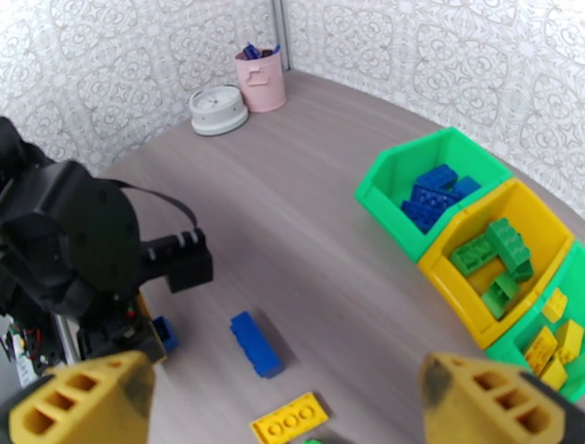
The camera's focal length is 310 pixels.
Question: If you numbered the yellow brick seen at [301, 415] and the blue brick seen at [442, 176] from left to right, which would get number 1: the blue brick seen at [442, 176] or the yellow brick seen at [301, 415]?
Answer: the yellow brick

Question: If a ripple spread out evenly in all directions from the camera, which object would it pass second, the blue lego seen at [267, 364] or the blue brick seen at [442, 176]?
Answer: the blue brick

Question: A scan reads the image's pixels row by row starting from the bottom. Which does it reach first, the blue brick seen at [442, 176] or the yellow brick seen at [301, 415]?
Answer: the yellow brick

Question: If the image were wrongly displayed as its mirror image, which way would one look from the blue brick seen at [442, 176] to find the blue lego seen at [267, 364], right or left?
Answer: right

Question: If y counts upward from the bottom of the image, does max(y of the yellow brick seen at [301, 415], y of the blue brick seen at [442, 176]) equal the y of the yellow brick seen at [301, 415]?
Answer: no

